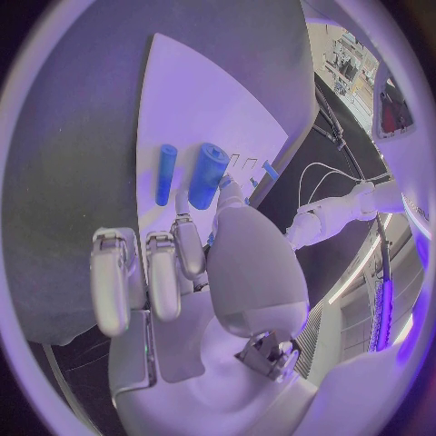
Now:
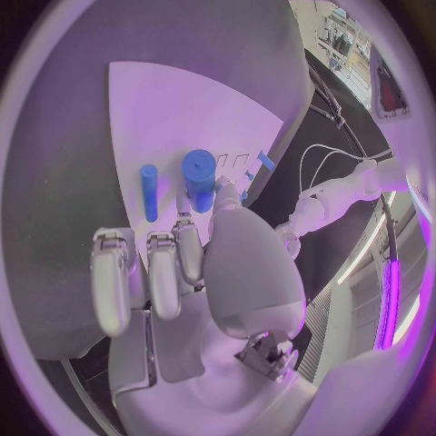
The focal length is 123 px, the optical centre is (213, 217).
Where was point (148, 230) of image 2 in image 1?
[154, 216]
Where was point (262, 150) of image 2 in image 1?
[268, 159]
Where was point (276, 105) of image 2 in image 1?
[284, 118]
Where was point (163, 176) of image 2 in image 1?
[179, 162]
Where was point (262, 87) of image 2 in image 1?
[274, 99]
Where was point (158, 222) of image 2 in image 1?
[164, 210]
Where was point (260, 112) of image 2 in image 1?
[269, 121]
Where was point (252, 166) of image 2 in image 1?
[257, 174]
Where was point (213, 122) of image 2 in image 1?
[229, 120]
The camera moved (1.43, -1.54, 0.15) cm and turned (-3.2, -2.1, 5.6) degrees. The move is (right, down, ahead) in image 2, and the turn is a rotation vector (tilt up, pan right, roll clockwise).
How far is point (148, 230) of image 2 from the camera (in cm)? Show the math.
Match in image 1: (154, 216)
Lens distortion: too large to triangulate
Estimated depth ≈ 14.6 cm
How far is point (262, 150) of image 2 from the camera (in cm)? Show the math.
Match in image 1: (268, 159)
Lens distortion: too large to triangulate
Estimated depth ≈ 27.4 cm
